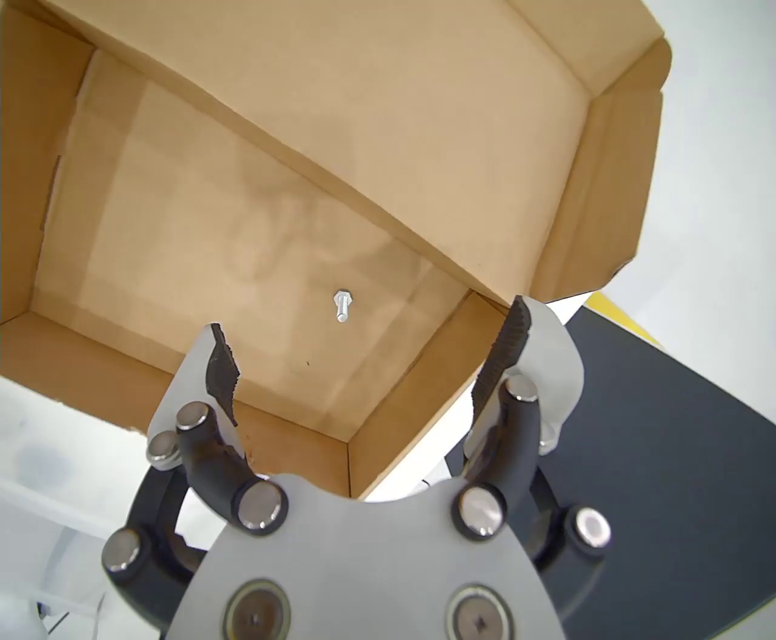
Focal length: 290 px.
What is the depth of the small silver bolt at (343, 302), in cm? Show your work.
Real span ≈ 2.7 cm
Edge pixels: (343, 289), (343, 322)
Span in pixels = 322 - 289 = 33 px
Depth = focal length × real span / span in pixels = 290 × 2.7 / 33 = 23.7 cm
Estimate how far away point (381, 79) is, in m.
0.154
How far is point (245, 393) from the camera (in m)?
0.268
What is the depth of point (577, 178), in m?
0.198
